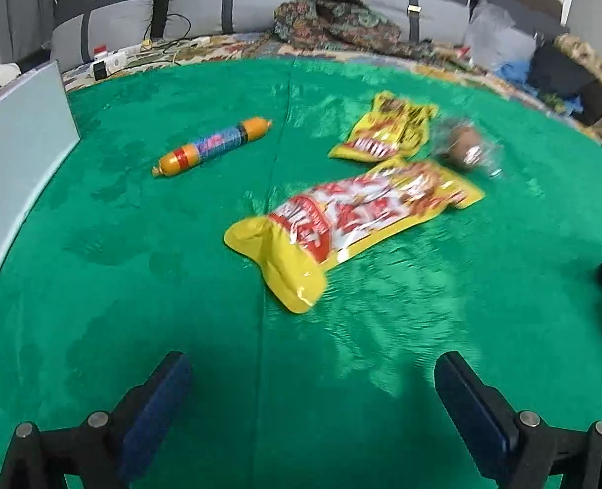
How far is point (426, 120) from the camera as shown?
25.1 centimetres

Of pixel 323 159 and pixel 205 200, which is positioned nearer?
pixel 205 200

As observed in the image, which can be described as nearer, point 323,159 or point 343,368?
point 343,368

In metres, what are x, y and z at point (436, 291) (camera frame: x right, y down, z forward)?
(0.070, 0.024, 0.145)

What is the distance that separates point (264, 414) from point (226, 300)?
0.056 m

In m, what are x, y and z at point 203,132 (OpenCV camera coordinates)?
(-0.084, -0.097, 0.241)

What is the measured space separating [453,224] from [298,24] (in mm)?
939

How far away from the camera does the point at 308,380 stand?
114mm

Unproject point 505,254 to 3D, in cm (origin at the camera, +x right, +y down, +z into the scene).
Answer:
(13.2, 0.4, 16.4)

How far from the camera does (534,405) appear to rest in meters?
0.100

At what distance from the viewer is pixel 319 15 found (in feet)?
2.891

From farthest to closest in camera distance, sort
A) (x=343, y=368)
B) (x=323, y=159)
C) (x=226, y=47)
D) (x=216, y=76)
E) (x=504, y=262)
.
(x=226, y=47) → (x=216, y=76) → (x=323, y=159) → (x=504, y=262) → (x=343, y=368)

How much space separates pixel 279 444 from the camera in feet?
0.318

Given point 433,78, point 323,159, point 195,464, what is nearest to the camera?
point 195,464

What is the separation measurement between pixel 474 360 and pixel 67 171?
33.4 centimetres

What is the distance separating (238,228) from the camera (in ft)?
0.516

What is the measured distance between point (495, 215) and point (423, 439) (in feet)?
0.541

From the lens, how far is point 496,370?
0.115 meters

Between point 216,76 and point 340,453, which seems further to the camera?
point 216,76

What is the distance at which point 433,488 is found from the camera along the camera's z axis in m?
0.082

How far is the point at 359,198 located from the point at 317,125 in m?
0.123

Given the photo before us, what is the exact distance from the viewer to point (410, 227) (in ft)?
0.571

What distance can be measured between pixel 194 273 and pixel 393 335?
0.101 m
